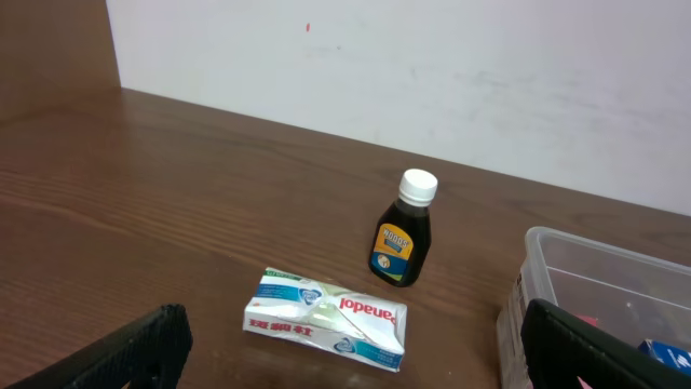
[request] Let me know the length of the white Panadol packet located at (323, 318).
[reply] 4.6 inches, roughly.
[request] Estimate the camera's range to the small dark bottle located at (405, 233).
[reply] About 12.2 inches.
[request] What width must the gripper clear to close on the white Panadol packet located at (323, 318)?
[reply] Somewhere near 1.9 inches.
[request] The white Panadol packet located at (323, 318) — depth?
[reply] That's 10.2 inches.
